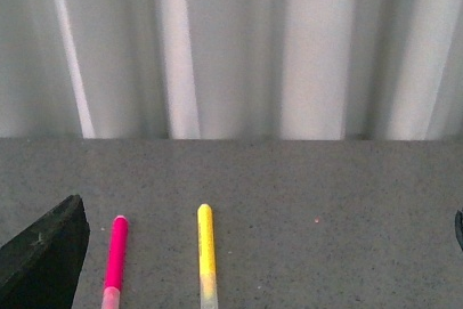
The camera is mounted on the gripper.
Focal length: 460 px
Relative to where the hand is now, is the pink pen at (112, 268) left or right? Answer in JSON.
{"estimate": "left"}
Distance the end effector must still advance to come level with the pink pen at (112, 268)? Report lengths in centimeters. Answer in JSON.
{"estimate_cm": 22.4}
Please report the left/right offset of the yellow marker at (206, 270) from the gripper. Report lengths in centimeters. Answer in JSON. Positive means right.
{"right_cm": -3.0}
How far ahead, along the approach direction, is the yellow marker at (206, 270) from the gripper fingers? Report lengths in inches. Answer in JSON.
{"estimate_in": 8.8}
